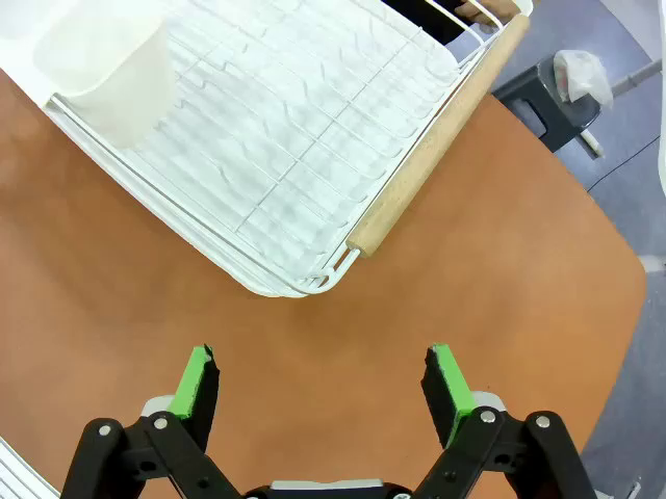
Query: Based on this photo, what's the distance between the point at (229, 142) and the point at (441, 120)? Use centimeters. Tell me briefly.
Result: 18.8 centimeters or so.
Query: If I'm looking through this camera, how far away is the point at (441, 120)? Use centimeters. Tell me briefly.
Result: Roughly 18.5 centimeters from the viewpoint.
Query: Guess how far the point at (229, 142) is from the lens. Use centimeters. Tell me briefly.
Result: Close to 30.2 centimeters.
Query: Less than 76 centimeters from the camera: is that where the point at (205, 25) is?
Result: Yes
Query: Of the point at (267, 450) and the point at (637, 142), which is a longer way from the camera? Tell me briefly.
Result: The point at (637, 142) is further.
